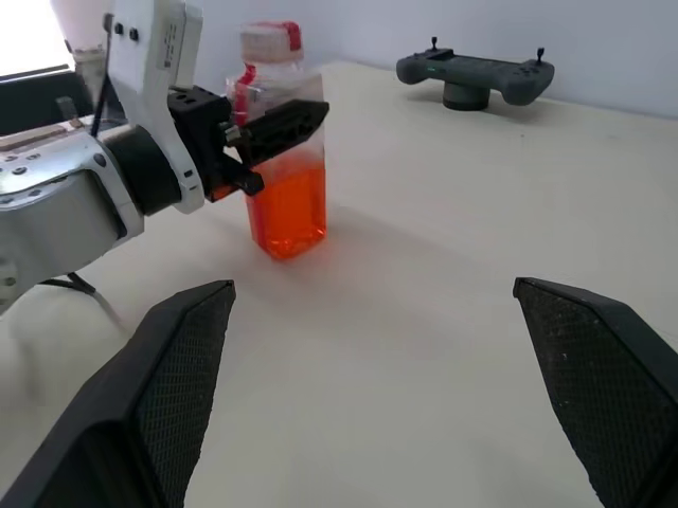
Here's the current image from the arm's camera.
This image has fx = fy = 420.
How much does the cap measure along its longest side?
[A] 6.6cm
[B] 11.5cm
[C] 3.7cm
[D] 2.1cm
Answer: C
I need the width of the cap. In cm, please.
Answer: 2.5cm.
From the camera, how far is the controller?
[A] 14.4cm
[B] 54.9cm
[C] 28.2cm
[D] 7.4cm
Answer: B
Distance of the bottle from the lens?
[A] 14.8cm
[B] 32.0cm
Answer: B
